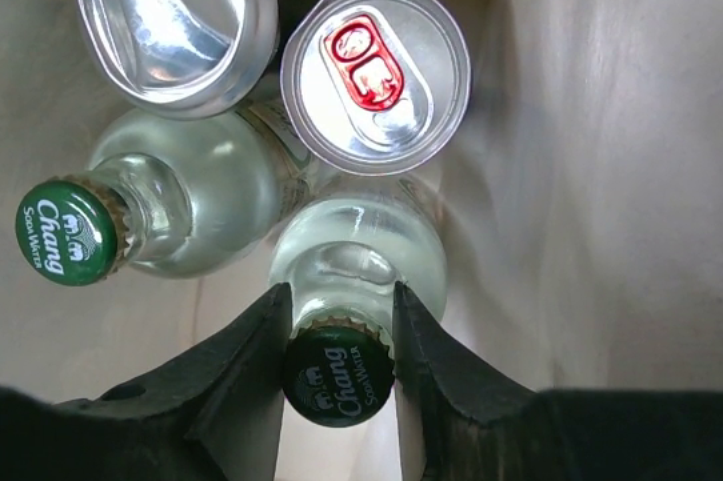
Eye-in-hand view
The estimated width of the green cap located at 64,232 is 0.03 meters.
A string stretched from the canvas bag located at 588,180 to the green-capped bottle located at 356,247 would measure 0.09 meters.
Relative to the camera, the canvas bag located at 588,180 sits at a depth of 0.08 meters.
